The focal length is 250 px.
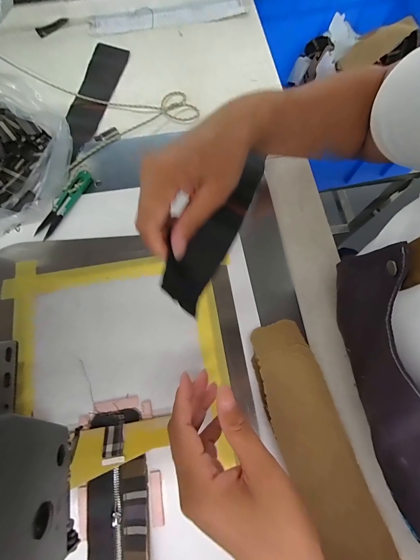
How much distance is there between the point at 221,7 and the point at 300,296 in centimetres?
55.7

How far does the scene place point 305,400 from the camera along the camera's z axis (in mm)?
247

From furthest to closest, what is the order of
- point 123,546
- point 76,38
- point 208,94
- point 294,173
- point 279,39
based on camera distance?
point 279,39
point 76,38
point 208,94
point 294,173
point 123,546

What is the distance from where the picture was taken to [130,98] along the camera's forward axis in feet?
1.295

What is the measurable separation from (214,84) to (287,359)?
17.21 inches

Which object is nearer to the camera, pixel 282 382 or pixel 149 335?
pixel 282 382

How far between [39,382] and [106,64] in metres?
0.492

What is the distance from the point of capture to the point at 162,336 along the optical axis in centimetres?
27.9

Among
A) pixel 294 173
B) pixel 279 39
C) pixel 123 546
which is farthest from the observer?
pixel 279 39

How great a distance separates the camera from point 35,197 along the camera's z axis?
313mm

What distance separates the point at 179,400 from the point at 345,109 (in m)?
0.343

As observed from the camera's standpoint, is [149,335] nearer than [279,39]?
Yes

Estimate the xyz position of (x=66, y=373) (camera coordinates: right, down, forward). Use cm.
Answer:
(-15.5, 10.1, 26.9)

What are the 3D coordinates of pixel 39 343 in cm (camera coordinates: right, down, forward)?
(-18.9, 7.0, 27.7)

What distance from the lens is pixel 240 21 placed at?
0.445 m

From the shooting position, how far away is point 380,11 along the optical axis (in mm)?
541

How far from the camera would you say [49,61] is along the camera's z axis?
0.429 metres

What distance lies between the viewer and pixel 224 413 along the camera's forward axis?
7.15 inches

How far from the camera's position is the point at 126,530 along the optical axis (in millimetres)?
227

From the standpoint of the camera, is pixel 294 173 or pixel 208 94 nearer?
pixel 294 173

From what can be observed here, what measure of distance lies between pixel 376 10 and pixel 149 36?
504 mm

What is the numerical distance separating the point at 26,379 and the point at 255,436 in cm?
24.5

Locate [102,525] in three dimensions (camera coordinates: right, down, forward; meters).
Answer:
(-0.099, 0.225, 0.230)
